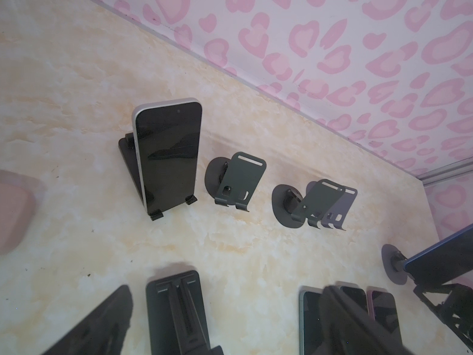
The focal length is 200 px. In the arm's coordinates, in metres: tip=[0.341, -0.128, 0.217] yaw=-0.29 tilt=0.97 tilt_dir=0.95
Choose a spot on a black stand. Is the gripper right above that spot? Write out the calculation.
Black stand: pixel (125, 157)
Going straight down, the gripper lands at: (159, 288)
Gap right in the picture ~ -0.066 m
Gap up in the picture ~ 0.165 m
Picture right, in the arm's axes = (cos(yaw), sin(yaw)) = (cos(-0.29), sin(-0.29)) = (0.958, -0.286)
Picture up, in the arm's axes = (-sin(yaw), cos(yaw)) = (0.286, 0.958)
Move = gap right * picture right + gap up * picture up = -0.066 * (0.958, -0.286) + 0.165 * (0.286, 0.958) = (-0.016, 0.177) m
Goal = tip + move = (0.341, -0.128) + (-0.016, 0.177) = (0.325, 0.049) m
Distance to move = sqrt((-0.016)**2 + 0.177**2) = 0.178 m
Lined up (within 0.02 m)? 0.178 >= 0.02, so no
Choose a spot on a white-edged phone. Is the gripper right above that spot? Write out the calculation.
White-edged phone: pixel (168, 153)
Going straight down, the gripper lands at: (159, 288)
Gap right in the picture ~ -0.019 m (measured in the arm's xy plane; from this camera angle, the point appears right of the landing spot)
Gap up in the picture ~ 0.127 m
Picture right, in the arm's axes = (cos(yaw), sin(yaw)) = (cos(-0.29), sin(-0.29)) = (0.958, -0.286)
Picture up, in the arm's axes = (-sin(yaw), cos(yaw)) = (0.286, 0.958)
Move = gap right * picture right + gap up * picture up = -0.019 * (0.958, -0.286) + 0.127 * (0.286, 0.958) = (0.018, 0.127) m
Goal = tip + move = (0.341, -0.128) + (0.018, 0.127) = (0.359, -0.001) m
Distance to move = sqrt(0.018**2 + 0.127**2) = 0.128 m
Lined up (within 0.02 m)? 0.128 >= 0.02, so no
